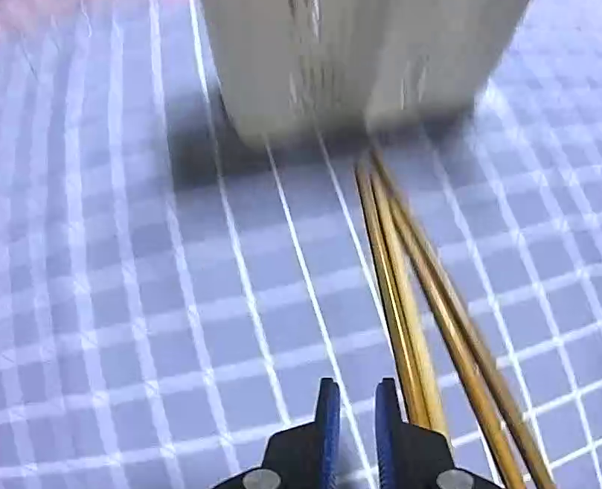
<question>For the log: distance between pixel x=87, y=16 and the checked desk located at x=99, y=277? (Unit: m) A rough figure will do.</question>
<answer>0.21</answer>
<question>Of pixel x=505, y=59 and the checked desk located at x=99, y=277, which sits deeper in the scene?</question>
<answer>pixel x=505, y=59</answer>
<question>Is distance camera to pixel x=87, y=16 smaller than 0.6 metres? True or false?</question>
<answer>true</answer>
